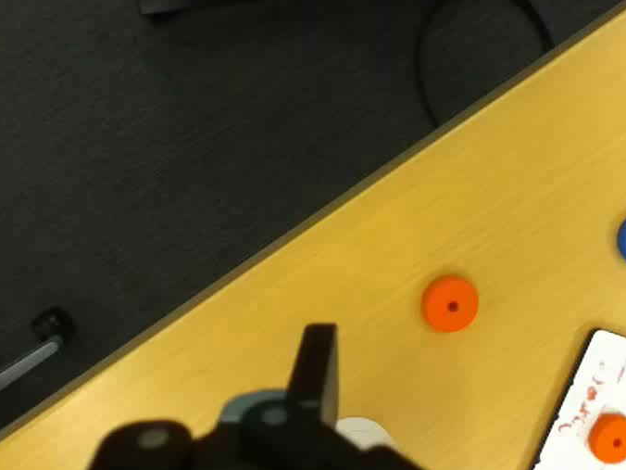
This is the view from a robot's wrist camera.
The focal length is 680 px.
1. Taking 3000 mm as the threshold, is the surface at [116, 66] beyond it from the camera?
No
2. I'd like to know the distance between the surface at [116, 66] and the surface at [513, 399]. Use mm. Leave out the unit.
1114
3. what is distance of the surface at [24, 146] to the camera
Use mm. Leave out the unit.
1366
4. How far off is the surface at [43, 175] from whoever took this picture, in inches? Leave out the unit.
54.3
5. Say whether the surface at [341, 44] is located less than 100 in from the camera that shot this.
Yes
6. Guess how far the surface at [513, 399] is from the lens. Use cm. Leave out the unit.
46.4
